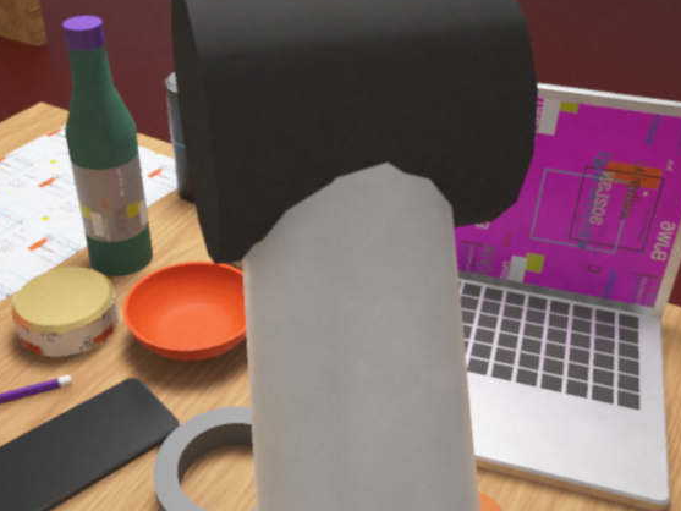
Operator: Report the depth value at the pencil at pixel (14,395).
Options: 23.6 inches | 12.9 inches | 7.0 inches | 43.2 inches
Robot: 23.6 inches
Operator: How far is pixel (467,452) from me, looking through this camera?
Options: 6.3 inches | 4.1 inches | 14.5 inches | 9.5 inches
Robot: 9.5 inches
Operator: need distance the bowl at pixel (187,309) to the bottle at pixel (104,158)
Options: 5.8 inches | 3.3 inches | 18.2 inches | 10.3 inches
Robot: 5.8 inches
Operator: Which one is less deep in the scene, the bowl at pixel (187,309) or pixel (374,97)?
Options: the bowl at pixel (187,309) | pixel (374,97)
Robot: pixel (374,97)
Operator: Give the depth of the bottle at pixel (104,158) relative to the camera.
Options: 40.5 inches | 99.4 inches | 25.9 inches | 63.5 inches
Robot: 25.9 inches
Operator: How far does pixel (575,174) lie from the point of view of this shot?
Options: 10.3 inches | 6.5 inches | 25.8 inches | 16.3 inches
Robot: 25.8 inches
